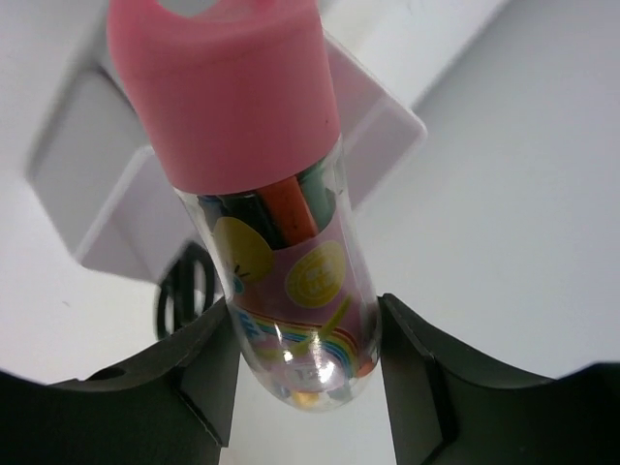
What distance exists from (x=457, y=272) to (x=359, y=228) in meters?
0.184

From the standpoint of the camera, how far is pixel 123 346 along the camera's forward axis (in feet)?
1.693

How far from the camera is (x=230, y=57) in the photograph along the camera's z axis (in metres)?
0.069

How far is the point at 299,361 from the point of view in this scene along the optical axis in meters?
0.109

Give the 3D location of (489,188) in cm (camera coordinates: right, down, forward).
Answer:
(27.2, -7.7, 59.9)

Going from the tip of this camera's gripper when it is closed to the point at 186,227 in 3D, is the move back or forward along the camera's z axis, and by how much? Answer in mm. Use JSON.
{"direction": "forward", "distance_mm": 98}

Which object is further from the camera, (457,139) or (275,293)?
(457,139)

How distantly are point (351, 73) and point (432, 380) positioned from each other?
21.8 cm

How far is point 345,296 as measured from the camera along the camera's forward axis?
0.104 m

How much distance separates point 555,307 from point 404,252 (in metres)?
0.240

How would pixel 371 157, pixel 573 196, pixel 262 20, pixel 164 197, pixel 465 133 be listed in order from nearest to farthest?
1. pixel 262 20
2. pixel 164 197
3. pixel 371 157
4. pixel 573 196
5. pixel 465 133

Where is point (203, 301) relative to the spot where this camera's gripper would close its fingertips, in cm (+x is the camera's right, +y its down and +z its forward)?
(-6.4, 1.7, 7.6)

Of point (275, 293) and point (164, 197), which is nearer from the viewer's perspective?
point (275, 293)

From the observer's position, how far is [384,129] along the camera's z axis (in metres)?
0.284

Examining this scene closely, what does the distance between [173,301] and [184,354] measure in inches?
6.70

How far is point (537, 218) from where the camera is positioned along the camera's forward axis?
0.572 meters

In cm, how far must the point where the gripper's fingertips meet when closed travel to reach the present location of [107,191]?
13.7

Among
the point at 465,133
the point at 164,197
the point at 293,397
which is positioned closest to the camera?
the point at 293,397

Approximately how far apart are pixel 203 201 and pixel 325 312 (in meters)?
0.043

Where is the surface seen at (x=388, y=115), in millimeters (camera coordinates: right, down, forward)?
(53, -89, 280)

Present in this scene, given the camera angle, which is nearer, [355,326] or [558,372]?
[355,326]

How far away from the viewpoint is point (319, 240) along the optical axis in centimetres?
9.2

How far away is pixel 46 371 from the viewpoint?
1.404 feet

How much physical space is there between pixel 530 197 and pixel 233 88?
2.000ft

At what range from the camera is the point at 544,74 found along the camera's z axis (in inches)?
22.05

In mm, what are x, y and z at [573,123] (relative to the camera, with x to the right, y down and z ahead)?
(372, -165, 548)

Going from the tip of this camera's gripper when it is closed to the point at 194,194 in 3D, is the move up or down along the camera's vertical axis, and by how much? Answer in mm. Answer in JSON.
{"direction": "up", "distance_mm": 31}
